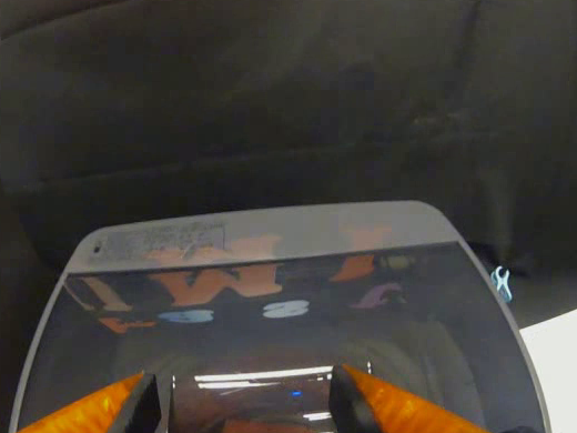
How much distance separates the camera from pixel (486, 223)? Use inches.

Around 38.6 inches.

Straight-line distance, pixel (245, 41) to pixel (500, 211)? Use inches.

Approximately 34.9 inches.

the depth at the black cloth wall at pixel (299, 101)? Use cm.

That's 68.2 centimeters.

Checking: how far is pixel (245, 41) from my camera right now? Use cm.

58.9 centimeters, roughly.

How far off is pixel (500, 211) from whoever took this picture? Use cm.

The camera is 95.8 centimeters from pixel (500, 211).

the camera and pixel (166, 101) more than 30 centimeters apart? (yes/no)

yes

